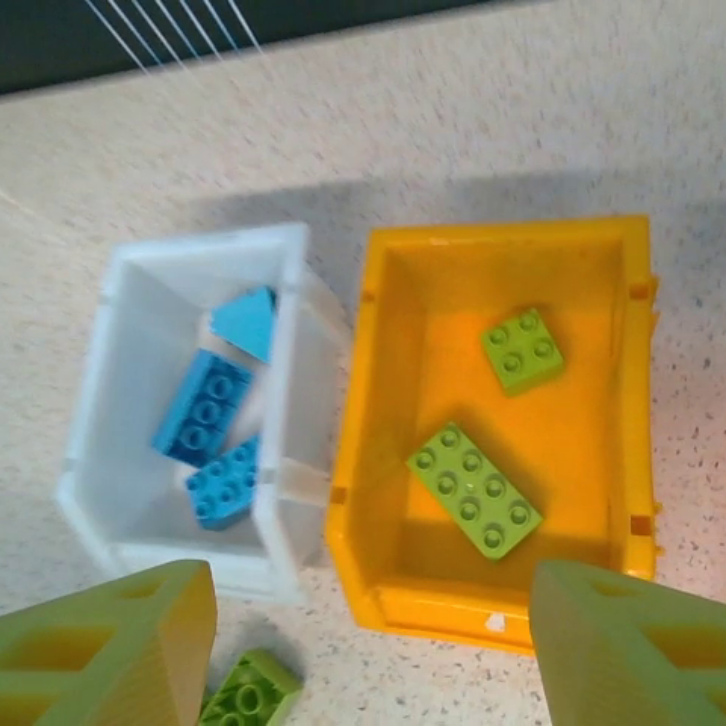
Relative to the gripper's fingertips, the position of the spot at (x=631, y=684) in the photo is lower.
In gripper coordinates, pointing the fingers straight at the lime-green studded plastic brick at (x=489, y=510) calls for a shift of 0.057 m to the right and 0.108 m down.
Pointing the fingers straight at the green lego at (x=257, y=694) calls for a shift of 0.052 m to the left and 0.194 m down.
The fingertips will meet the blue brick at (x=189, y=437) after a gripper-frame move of 0.101 m to the left, 0.114 m down and 0.219 m forward.
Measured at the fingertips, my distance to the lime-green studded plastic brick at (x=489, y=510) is 0.193 m.
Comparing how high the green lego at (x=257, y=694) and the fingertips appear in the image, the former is lower.
